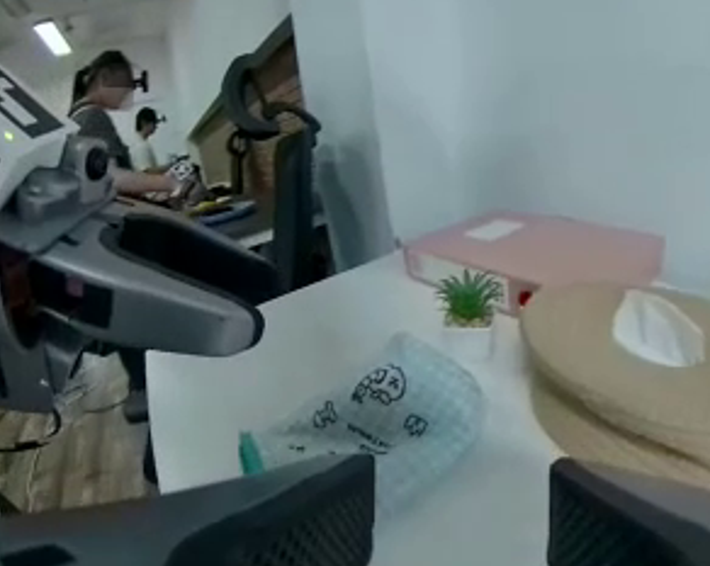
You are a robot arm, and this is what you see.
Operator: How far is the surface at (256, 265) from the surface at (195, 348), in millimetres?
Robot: 65
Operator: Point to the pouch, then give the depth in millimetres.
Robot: (380, 399), 265 mm
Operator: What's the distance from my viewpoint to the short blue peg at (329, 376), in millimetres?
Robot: Not found.
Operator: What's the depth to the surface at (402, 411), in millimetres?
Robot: 261
